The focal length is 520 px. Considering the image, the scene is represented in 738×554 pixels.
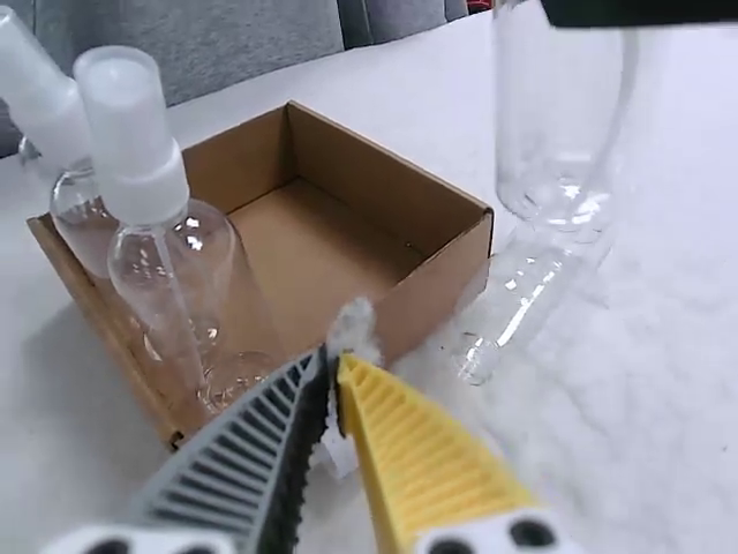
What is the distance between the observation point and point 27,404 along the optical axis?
266mm

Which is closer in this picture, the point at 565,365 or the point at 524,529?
the point at 524,529

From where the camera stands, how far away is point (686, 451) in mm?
211

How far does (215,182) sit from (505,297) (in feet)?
0.665

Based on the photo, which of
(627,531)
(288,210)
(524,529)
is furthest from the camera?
(288,210)

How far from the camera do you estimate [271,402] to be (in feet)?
0.369

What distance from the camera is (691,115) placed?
397mm

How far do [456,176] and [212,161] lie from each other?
0.168 meters

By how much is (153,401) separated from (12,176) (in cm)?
37.2

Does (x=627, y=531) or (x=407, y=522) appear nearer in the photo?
(x=407, y=522)

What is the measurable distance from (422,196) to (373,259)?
55mm

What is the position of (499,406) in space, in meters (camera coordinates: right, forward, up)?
(0.058, 0.233, -0.057)

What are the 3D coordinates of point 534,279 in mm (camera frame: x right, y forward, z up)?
(88, 279, 0)

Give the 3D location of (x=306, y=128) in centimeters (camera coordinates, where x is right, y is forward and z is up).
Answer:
(-4.3, 34.6, 10.0)

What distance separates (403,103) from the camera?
46.8cm

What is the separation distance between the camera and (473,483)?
0.294 ft

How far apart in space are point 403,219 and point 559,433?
145 millimetres

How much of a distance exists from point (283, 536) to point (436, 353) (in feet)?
0.583

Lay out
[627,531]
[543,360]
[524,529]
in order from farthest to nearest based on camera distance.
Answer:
[543,360] → [627,531] → [524,529]

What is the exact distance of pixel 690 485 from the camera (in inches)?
7.90

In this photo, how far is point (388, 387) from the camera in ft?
0.397

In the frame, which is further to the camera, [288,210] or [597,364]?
[288,210]

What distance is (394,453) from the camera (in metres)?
0.099
